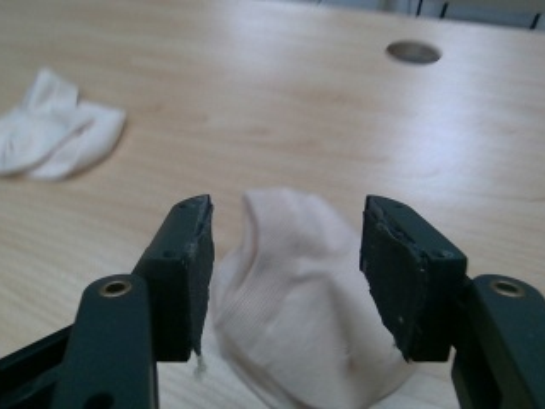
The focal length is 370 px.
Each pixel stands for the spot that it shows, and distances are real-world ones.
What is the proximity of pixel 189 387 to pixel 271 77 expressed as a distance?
0.824 ft

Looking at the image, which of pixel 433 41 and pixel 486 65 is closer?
pixel 486 65

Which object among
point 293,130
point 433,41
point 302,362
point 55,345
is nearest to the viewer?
point 55,345

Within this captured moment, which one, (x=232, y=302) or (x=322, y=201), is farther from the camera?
(x=322, y=201)

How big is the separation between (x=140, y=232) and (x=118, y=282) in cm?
14.5

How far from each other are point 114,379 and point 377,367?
0.128m

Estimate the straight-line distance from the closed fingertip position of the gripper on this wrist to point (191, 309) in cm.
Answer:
4.6

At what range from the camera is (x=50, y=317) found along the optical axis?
173 millimetres

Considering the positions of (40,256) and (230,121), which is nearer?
(40,256)

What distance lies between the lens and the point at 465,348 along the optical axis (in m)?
0.070

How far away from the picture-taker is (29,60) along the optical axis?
350mm

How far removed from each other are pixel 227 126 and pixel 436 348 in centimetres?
22.5

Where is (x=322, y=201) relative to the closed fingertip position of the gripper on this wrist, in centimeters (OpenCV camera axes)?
(2.5, -1.0, 10.3)

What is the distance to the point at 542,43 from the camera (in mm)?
347

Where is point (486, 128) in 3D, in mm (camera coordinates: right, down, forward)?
(150, -54, 266)

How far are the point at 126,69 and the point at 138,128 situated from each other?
0.319 ft

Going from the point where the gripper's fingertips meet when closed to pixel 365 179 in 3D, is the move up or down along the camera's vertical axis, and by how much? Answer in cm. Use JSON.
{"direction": "up", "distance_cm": 2.4}

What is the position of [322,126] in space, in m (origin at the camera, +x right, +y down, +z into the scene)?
(0.036, -0.056, 0.271)

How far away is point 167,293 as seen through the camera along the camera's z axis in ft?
0.237

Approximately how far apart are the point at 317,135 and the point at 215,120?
0.078 metres

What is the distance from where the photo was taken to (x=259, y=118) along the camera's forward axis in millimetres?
278

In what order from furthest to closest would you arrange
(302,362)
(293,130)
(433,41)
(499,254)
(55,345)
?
(433,41) → (293,130) → (499,254) → (302,362) → (55,345)

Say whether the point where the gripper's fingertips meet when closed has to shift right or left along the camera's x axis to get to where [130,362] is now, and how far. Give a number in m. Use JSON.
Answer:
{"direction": "left", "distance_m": 0.025}

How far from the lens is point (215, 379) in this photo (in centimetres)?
15.5

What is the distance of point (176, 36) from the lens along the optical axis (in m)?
0.377

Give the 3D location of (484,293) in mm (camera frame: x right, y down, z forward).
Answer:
(38, 16, 67)

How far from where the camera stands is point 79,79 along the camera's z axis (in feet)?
1.060
